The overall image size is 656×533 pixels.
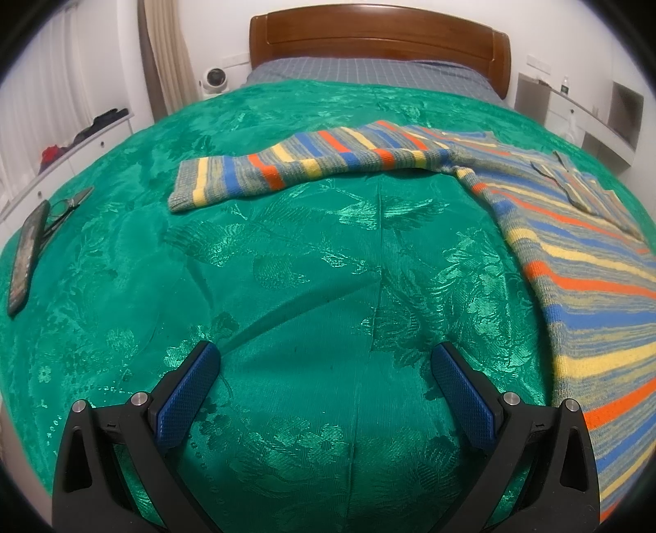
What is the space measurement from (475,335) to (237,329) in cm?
10.1

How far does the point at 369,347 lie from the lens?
0.305 ft

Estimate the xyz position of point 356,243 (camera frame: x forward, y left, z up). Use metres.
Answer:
(0.130, -0.016, 0.015)

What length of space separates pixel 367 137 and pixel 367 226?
13.1 cm

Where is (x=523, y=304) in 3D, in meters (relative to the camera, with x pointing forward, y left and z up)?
(0.099, -0.100, -0.016)

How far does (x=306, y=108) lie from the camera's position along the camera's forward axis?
37.8 cm

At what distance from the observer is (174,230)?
147 mm

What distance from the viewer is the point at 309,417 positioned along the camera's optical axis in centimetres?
7.7

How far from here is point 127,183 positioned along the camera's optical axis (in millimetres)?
220

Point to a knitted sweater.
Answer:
[574, 254]

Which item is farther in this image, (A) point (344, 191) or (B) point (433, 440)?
(A) point (344, 191)

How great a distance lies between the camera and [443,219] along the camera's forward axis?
144mm

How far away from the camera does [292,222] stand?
0.144 meters

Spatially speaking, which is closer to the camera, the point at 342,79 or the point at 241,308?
the point at 241,308

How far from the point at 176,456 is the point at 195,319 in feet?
0.203

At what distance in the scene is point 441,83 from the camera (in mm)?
915

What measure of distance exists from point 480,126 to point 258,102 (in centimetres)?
48.1

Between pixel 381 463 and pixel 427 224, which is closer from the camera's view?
pixel 381 463
